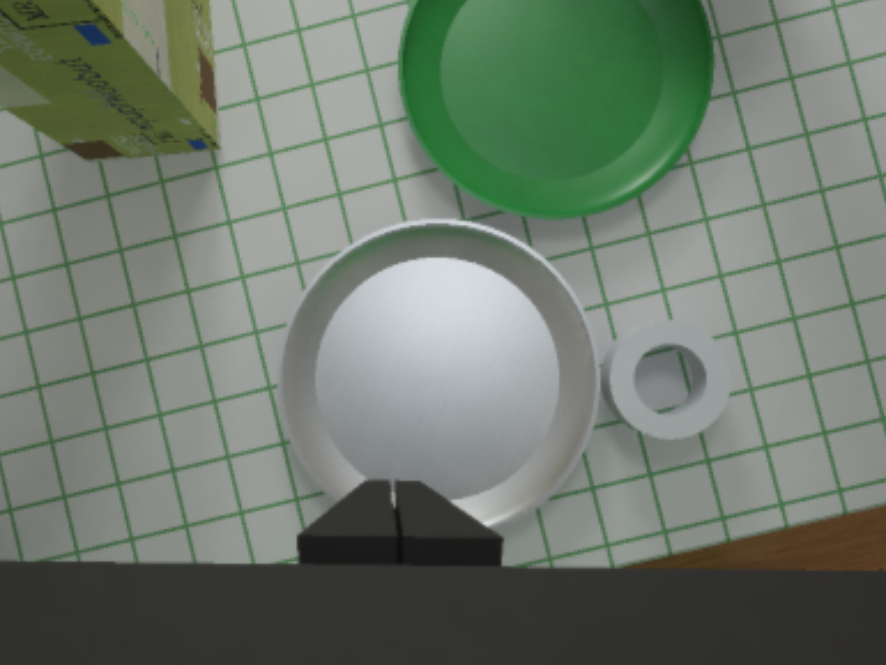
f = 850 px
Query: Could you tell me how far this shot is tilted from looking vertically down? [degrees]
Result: 3
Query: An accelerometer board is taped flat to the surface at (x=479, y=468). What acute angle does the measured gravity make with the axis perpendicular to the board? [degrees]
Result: 0
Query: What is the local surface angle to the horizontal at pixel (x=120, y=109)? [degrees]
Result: 90
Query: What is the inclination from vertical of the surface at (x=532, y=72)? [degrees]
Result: 90
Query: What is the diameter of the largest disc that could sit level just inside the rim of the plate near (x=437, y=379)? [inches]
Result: 5.7
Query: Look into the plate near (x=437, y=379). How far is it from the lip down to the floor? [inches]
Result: 0.4
